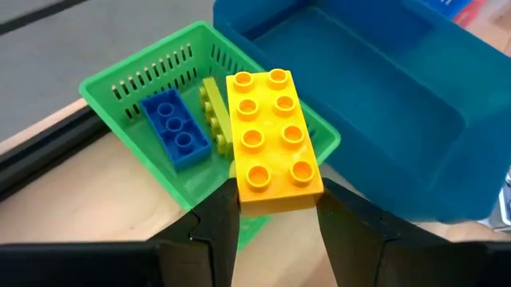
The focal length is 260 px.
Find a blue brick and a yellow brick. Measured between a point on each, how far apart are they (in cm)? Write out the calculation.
Blue brick: at (181, 136), depth: about 20.3 cm
Yellow brick: at (277, 171), depth: about 9.6 cm
Gap across the image: about 6.9 cm
Depth gap = 20.3 - 9.6 = 10.7 cm
Straight-line distance = sqrt(gap across the image^2 + depth gap^2) = sqrt(6.9^2 + 10.7^2) = 12.7 cm
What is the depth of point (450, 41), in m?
0.262
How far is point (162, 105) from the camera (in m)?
0.213
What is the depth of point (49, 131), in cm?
19.4
